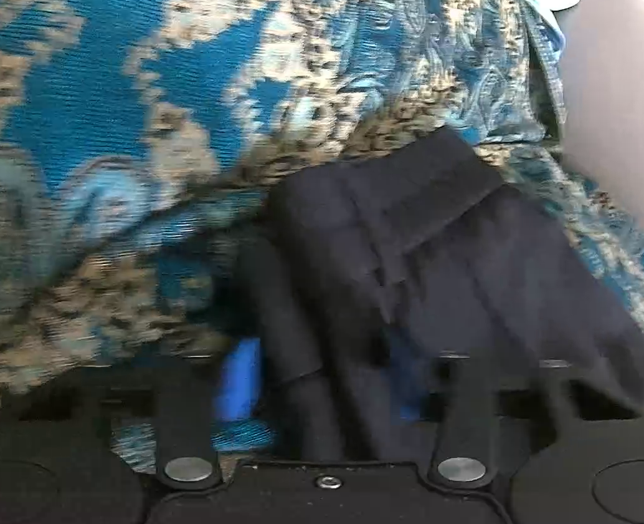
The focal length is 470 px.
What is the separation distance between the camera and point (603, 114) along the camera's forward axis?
1.458 feet

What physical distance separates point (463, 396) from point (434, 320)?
9.8 centimetres

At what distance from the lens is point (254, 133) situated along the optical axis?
0.580ft

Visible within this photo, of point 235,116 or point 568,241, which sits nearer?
point 235,116

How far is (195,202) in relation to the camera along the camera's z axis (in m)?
0.165

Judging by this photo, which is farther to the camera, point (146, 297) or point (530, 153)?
point (530, 153)

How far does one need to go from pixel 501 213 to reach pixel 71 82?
0.634ft

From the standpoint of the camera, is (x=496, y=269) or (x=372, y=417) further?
(x=496, y=269)

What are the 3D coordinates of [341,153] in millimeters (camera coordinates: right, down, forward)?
(9, -52, 221)

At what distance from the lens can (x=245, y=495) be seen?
58mm

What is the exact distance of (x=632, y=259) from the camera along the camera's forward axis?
40.3 centimetres

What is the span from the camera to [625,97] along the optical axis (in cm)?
42.7

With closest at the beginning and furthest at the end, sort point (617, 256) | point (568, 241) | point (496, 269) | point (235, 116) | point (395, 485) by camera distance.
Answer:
point (395, 485), point (235, 116), point (496, 269), point (568, 241), point (617, 256)

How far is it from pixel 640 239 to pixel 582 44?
0.236 metres

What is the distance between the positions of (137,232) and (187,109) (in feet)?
0.145

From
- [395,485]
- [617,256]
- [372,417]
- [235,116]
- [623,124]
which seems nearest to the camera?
[395,485]

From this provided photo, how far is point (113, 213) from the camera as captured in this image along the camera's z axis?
135 mm

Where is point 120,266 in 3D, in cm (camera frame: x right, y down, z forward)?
(-6.6, 0.2, 14.4)

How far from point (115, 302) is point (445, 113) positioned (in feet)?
0.792

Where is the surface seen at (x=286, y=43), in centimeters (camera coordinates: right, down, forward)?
(-1.5, -8.7, 17.4)

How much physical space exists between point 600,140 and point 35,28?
534 millimetres

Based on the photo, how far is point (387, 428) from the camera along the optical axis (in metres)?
0.142

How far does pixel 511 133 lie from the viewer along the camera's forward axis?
0.414m
